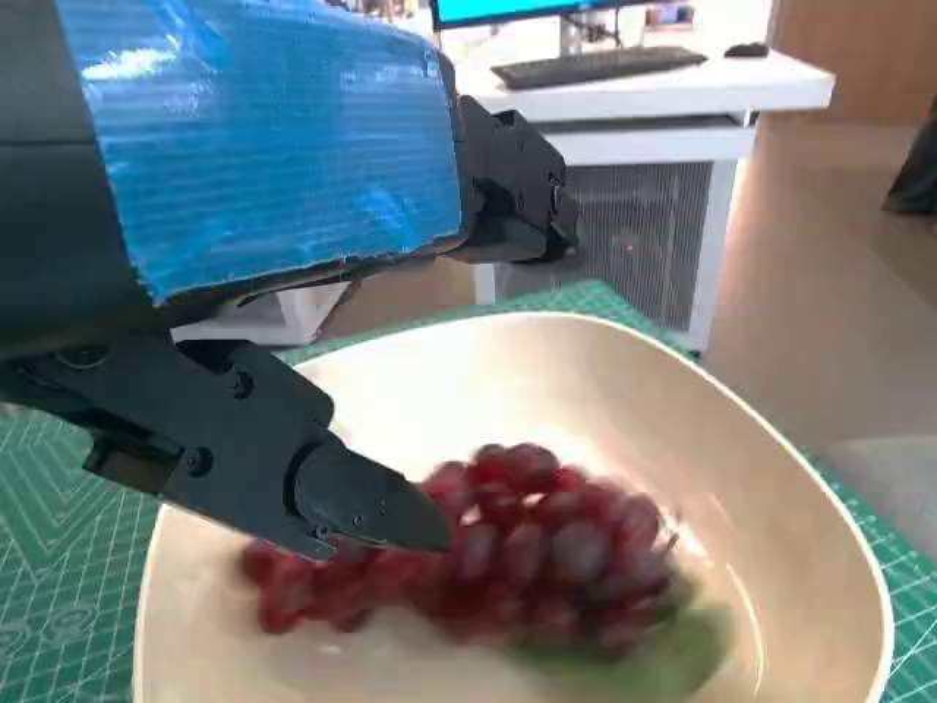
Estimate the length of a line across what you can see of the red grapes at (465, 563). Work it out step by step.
Physical span ≈ 6.5 cm
Opposite edges: (461, 639), (473, 456)
Span in pixels = √((473 - 461)² + (639 - 456)²) = 183 px
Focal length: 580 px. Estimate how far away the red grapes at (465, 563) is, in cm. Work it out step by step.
Depth = focal length · physical span / span in pixels = 580 · 6.5 / 183 = 20.6 cm
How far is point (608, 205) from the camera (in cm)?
142.7
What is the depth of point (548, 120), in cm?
108.3
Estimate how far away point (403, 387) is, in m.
0.30
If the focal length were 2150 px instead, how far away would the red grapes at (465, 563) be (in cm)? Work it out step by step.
Depth = focal length · physical span / span in pixels = 2150 · 6.5 / 183 = 76.4 cm
